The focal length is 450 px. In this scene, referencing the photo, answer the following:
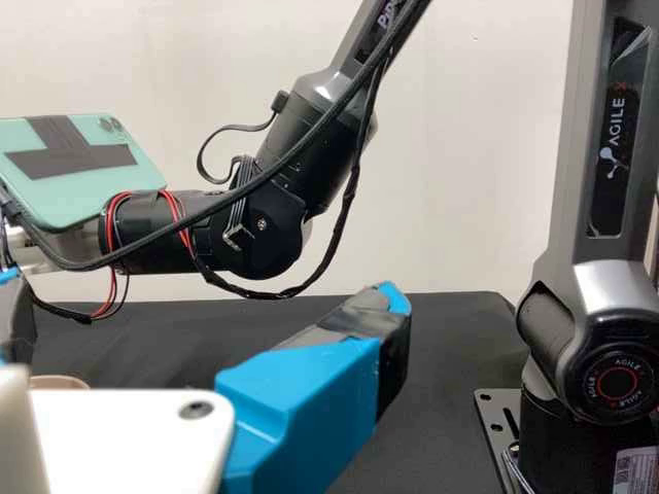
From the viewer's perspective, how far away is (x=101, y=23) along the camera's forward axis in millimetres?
660

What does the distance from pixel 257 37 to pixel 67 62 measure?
297 mm

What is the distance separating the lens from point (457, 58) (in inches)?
25.18

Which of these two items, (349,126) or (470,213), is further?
(470,213)

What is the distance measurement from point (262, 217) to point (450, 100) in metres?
0.459

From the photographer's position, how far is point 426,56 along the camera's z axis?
25.29 inches

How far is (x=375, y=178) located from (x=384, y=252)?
12.1cm

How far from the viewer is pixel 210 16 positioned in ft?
2.088

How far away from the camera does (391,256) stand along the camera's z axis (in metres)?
0.727

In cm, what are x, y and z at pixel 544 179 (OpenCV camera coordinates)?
(31.9, -10.1, 67.5)

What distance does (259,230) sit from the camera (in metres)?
0.306

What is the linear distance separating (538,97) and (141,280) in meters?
0.656

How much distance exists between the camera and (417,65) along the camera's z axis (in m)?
0.646

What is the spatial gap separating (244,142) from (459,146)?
1.052 feet

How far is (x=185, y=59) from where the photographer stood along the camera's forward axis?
2.152ft

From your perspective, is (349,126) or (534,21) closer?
(349,126)

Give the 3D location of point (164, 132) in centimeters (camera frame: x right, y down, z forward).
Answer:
(-25.1, -17.6, 68.8)

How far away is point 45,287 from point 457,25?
2.454ft

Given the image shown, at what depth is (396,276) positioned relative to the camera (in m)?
0.734

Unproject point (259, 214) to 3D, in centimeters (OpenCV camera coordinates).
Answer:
(-4.7, -2.2, 30.3)

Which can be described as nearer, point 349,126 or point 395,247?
point 349,126
